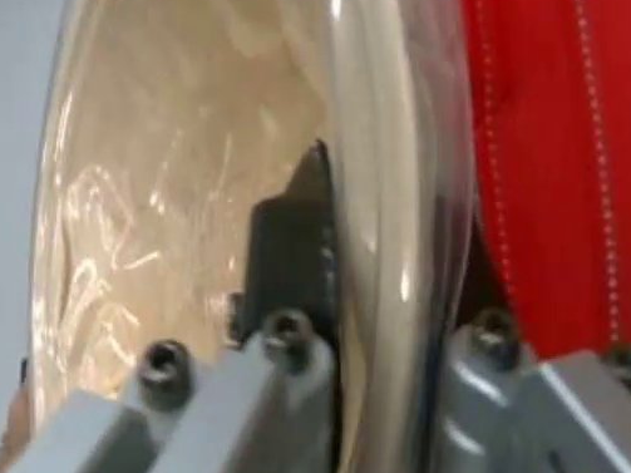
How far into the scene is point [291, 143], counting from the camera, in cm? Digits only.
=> 15.3
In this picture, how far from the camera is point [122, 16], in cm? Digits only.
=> 16.5
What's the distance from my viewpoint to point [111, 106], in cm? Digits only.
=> 17.6
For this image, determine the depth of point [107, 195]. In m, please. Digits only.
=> 0.179
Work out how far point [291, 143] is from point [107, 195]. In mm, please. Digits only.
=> 62
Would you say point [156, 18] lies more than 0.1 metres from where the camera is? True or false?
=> true
